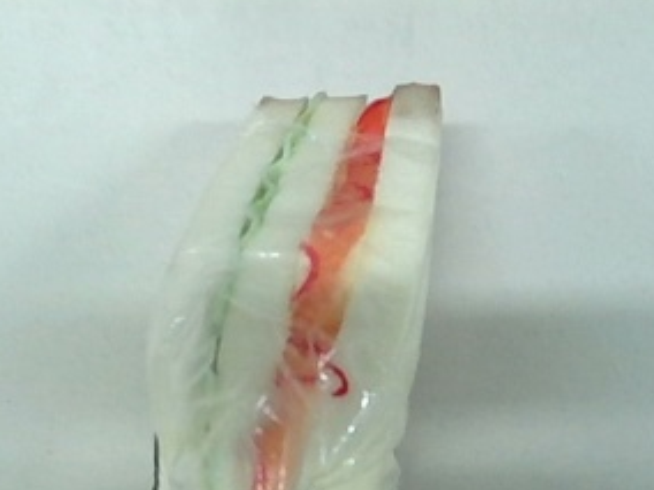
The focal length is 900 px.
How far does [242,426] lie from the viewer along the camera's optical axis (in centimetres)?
14.4

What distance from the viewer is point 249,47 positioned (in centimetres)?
24.4

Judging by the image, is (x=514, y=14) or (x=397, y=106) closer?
(x=397, y=106)

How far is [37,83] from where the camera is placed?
0.790 ft

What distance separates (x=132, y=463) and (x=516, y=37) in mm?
160

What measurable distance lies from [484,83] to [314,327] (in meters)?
0.121

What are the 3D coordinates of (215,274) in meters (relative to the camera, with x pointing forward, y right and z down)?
(0.158, -0.020, 0.005)

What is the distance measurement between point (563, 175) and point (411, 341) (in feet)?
0.363

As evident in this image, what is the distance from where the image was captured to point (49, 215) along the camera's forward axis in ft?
0.799

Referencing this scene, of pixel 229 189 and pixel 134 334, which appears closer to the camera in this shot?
pixel 229 189

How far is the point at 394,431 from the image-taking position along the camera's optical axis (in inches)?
6.24

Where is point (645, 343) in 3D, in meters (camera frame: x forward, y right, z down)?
(0.256, 0.092, 0.029)

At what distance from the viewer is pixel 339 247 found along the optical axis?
0.533ft

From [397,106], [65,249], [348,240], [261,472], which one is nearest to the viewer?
[261,472]

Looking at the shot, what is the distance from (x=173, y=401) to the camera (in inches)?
5.83

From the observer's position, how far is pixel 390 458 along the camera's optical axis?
0.523 ft

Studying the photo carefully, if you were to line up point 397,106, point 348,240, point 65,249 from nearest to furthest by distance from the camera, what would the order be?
point 348,240 → point 397,106 → point 65,249

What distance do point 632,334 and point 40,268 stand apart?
16.8 centimetres

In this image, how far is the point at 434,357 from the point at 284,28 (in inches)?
3.95

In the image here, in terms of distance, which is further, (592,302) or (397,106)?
(592,302)

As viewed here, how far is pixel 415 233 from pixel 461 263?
0.288ft

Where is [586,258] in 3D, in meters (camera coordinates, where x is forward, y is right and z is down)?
(0.254, 0.073, 0.004)

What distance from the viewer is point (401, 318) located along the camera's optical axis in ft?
0.521
